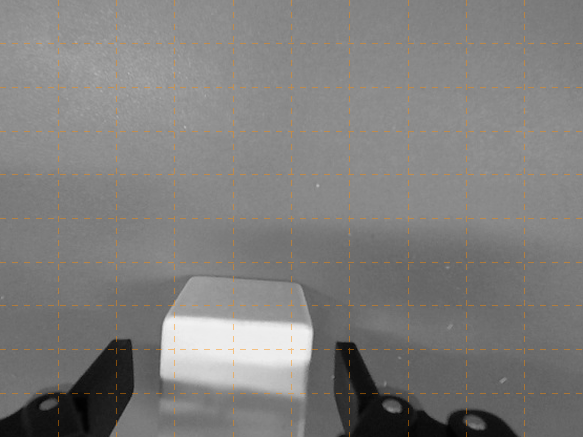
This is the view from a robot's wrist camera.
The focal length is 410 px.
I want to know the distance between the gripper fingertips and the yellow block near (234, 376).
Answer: The fingertips are 0.025 m from the yellow block near (234, 376).
